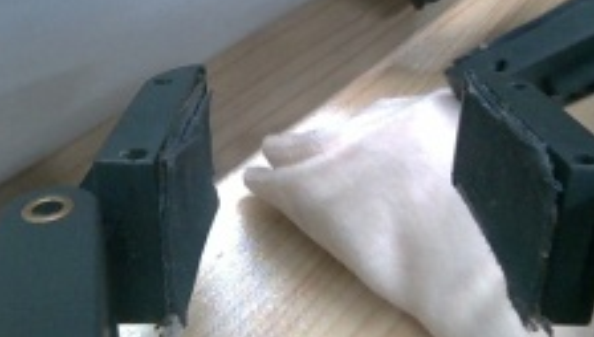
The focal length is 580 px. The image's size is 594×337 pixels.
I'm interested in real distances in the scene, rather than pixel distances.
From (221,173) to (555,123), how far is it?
0.280 ft

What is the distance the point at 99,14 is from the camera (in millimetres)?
106

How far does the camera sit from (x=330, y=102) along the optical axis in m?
0.162

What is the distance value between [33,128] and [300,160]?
2.28 inches

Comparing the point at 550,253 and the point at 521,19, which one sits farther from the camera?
the point at 521,19

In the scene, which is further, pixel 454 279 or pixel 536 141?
pixel 454 279

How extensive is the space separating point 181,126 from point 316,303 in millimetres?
66

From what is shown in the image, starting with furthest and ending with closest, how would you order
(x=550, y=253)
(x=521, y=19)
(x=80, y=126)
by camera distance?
(x=521, y=19) → (x=80, y=126) → (x=550, y=253)

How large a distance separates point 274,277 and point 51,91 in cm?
6.4

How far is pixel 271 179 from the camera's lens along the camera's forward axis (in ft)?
0.407

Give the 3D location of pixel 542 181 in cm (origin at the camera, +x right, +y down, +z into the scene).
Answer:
(3.3, 0.2, 7.7)

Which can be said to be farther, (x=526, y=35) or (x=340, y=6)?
(x=340, y=6)

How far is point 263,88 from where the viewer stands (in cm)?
16.0

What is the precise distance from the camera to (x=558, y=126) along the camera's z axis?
0.266ft

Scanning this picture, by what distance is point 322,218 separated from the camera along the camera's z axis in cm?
12.3

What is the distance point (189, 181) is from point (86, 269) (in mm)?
28

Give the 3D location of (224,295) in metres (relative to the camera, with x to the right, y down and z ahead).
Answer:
(-0.016, 0.028, 0.132)

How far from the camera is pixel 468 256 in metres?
0.120

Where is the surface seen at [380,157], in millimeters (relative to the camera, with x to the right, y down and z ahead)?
(18, -2, 126)

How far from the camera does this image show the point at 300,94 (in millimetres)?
162

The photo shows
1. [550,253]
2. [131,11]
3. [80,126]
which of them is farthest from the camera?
[80,126]

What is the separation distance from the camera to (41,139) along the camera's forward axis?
0.128 m
